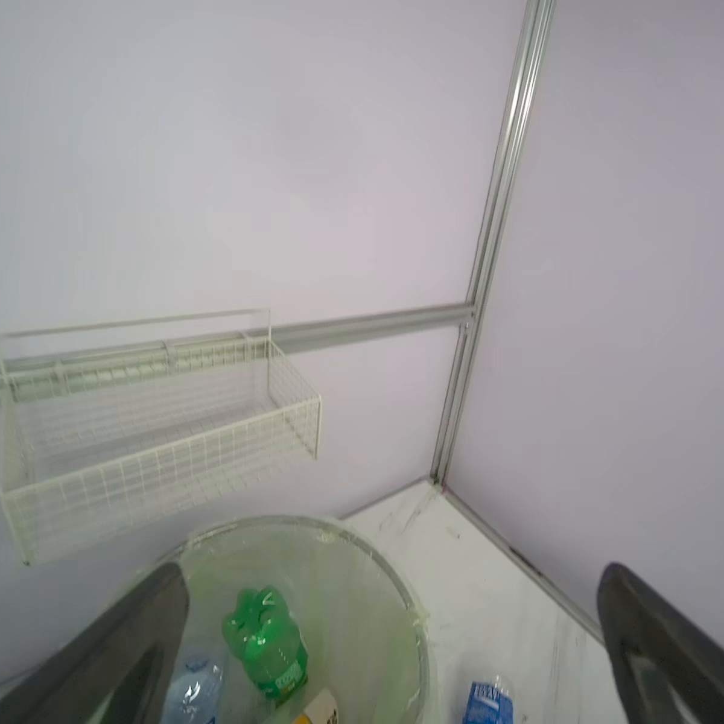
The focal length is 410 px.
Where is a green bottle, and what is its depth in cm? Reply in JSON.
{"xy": [263, 635], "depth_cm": 40.2}
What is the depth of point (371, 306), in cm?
66.9
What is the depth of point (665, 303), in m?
0.58
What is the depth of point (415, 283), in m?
0.71
